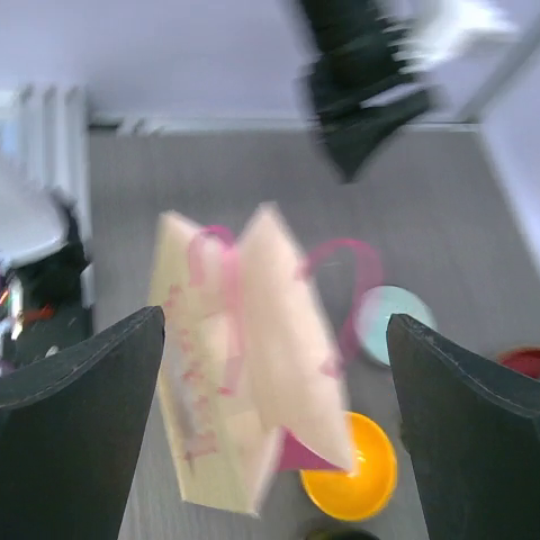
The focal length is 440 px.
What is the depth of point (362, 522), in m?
0.515
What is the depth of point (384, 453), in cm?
51.1
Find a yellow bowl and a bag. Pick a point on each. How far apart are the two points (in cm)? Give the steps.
Yellow bowl: pixel (356, 495), depth ≈ 50.0 cm
Bag: pixel (251, 381), depth ≈ 29.2 cm
Gap across the image ≈ 21.2 cm
Depth gap = 50.0 − 29.2 = 20.8 cm
Total distance = √(gap across the image² + depth gap²) = √(21.2² + 20.8²) = 29.7 cm
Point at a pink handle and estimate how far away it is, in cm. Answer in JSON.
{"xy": [231, 264], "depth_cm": 30.3}
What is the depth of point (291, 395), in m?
0.277
